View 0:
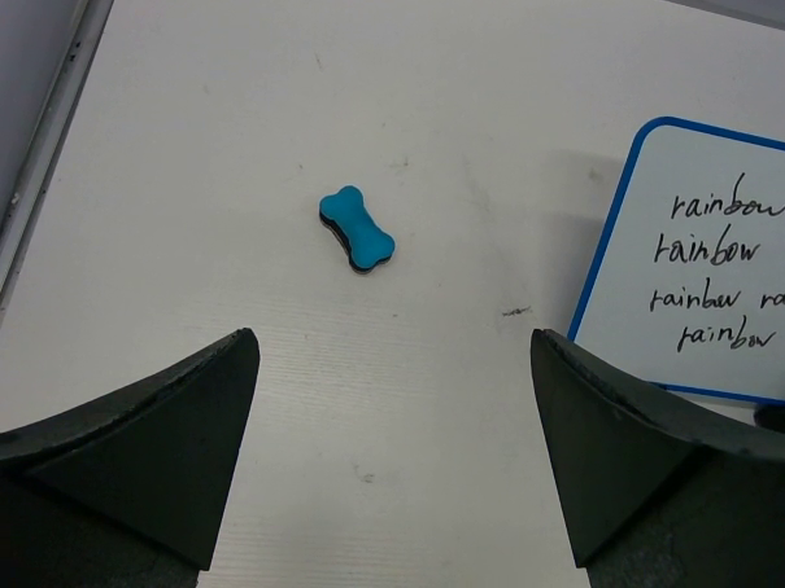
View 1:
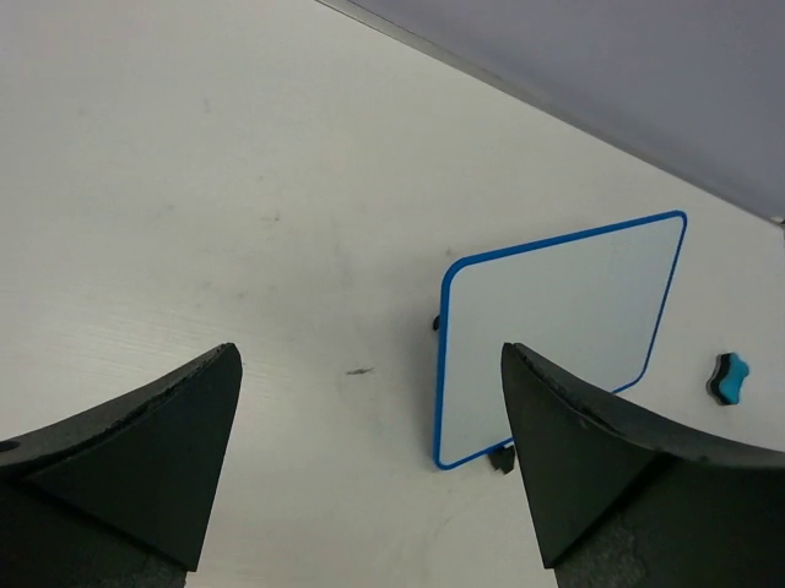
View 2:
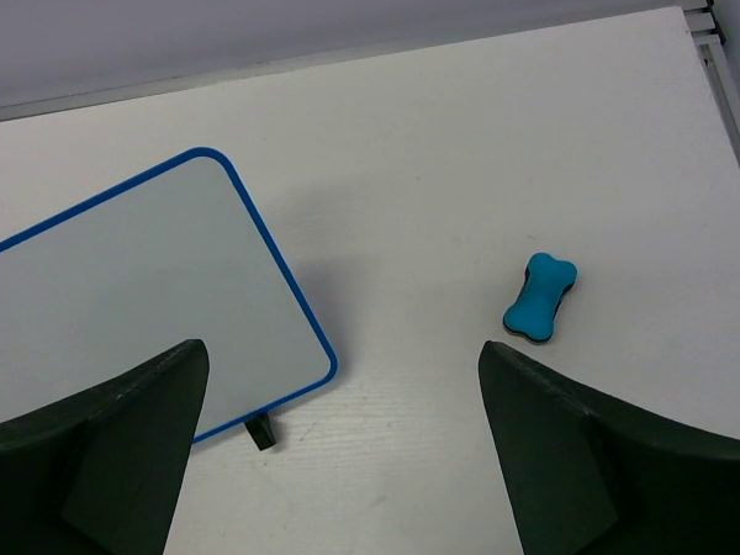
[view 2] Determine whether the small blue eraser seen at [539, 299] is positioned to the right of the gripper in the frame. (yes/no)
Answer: yes
